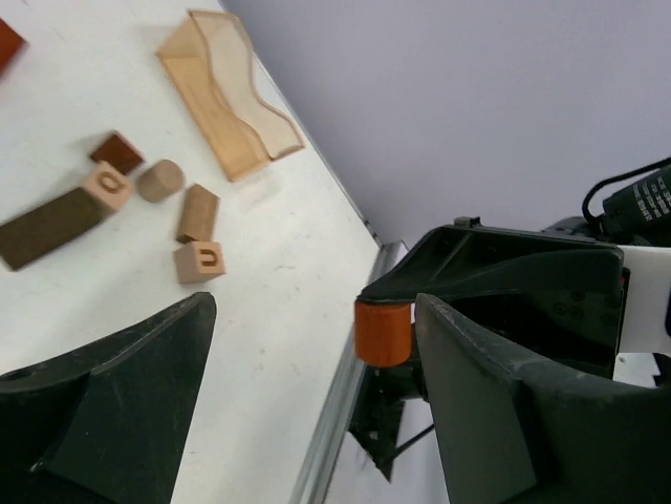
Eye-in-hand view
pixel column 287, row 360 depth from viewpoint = 0.44 metres
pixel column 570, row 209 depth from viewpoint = 0.65 metres
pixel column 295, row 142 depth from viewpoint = 0.47 metres
